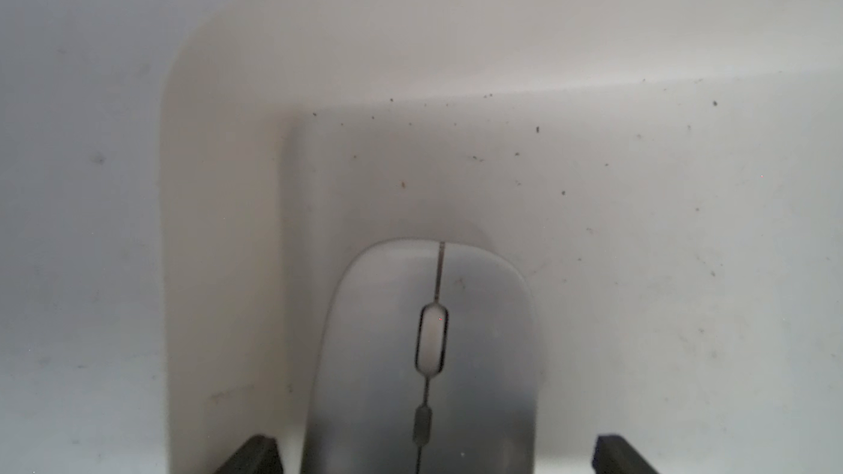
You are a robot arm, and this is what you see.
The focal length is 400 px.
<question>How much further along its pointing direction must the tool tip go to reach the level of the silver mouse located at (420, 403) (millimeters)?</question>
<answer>7 millimeters</answer>
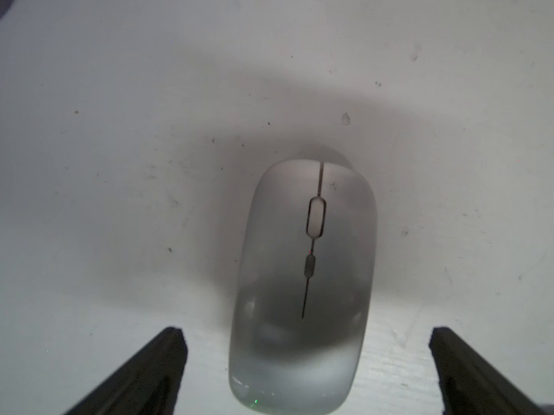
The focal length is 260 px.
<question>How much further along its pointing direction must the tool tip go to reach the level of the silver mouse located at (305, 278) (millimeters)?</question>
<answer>14 millimeters</answer>
